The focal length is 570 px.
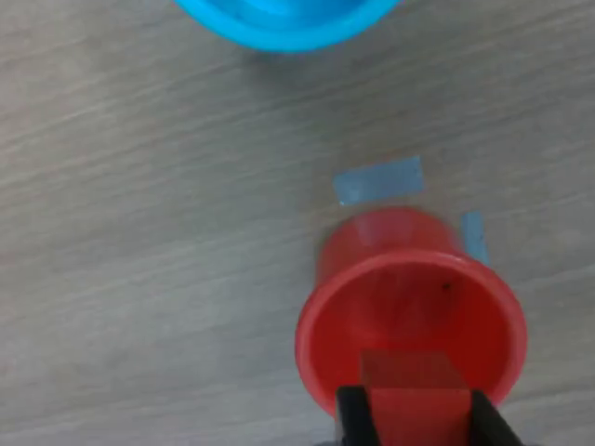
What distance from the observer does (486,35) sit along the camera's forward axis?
0.259 meters

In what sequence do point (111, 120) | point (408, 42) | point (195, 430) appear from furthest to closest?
point (195, 430), point (111, 120), point (408, 42)

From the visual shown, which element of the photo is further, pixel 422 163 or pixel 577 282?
pixel 577 282

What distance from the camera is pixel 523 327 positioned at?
23.4cm

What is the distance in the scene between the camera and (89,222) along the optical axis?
0.998ft

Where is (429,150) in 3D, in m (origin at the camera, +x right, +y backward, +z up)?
(0.065, -0.280, 0.037)

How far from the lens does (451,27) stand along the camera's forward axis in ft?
0.848

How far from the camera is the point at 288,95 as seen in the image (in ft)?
0.896

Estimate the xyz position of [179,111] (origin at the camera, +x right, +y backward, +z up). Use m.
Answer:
(-0.057, -0.279, 0.055)

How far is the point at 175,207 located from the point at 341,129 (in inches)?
3.77

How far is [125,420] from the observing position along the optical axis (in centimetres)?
35.6

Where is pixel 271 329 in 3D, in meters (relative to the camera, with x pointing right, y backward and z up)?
(-0.014, -0.325, -0.060)

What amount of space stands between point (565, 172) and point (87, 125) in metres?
0.236

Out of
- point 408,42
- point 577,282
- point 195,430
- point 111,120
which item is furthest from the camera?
point 195,430

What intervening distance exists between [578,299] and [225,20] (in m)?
0.236

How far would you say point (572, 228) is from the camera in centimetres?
29.3

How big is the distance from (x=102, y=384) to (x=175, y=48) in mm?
204

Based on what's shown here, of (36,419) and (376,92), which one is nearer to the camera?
(376,92)

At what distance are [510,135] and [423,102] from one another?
45 mm

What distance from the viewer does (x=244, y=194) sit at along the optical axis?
294mm

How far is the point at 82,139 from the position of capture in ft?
0.940

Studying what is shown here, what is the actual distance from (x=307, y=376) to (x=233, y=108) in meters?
0.131

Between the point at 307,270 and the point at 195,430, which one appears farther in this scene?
the point at 195,430
